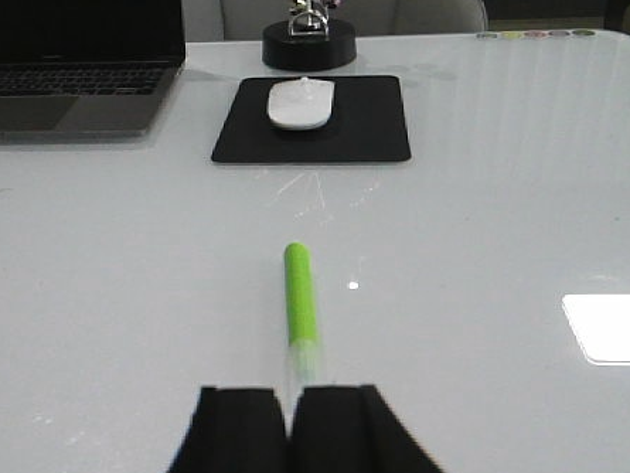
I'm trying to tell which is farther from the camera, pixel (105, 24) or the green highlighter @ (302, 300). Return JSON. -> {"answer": "pixel (105, 24)"}
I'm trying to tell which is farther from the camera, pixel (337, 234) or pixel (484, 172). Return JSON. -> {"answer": "pixel (484, 172)"}
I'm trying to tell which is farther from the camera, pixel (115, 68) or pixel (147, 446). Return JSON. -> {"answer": "pixel (115, 68)"}
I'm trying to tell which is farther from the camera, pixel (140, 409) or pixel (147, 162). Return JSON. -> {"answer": "pixel (147, 162)"}
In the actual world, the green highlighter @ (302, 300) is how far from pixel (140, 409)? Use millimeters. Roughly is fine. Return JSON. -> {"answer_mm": 108}
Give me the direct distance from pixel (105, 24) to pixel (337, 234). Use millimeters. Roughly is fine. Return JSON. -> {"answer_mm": 454}
